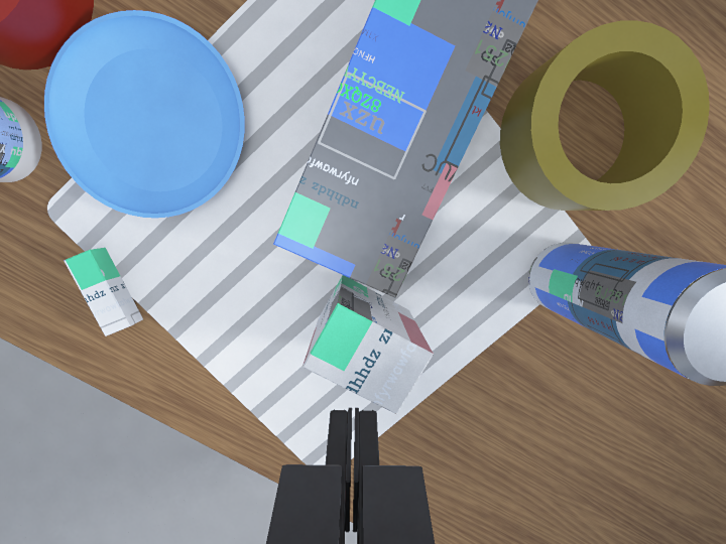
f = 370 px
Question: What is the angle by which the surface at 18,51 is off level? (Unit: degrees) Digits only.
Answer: 90

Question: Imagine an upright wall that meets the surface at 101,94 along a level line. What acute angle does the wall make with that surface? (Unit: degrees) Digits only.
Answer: 90

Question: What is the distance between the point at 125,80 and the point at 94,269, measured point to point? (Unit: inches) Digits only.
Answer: 5.2

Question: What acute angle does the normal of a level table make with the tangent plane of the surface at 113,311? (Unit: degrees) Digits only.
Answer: 89

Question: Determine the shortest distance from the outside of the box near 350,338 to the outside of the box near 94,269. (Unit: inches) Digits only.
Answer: 5.3

